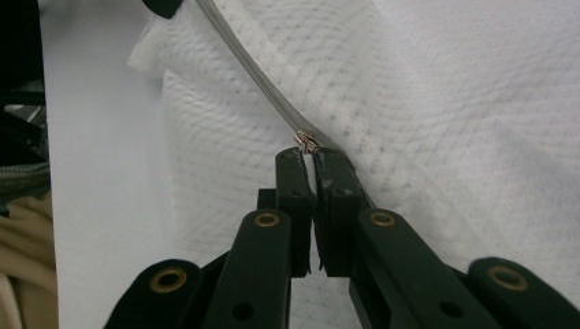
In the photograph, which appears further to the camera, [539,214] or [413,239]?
[539,214]

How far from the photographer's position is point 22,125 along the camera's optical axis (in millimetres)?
1183

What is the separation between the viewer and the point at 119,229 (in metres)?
0.17

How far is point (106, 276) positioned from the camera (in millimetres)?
158

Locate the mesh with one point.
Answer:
(445, 82)

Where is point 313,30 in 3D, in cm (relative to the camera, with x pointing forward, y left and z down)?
(13.3, -1.1, -6.0)

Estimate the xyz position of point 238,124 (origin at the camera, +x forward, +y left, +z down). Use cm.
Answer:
(15.6, 2.7, -2.1)

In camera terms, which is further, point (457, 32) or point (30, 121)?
point (30, 121)

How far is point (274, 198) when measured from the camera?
8.6cm

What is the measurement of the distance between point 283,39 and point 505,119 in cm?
10.0

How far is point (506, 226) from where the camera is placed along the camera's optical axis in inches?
4.43

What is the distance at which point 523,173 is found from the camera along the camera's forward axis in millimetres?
118

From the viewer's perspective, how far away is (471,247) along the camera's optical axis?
3.93 inches

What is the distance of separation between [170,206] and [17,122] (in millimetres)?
1451

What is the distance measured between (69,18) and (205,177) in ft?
0.78

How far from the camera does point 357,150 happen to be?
0.10 m

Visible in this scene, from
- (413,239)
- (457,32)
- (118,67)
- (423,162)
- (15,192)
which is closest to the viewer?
(413,239)

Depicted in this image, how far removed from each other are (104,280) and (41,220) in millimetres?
154

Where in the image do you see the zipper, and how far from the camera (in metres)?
(253, 65), 0.119 metres
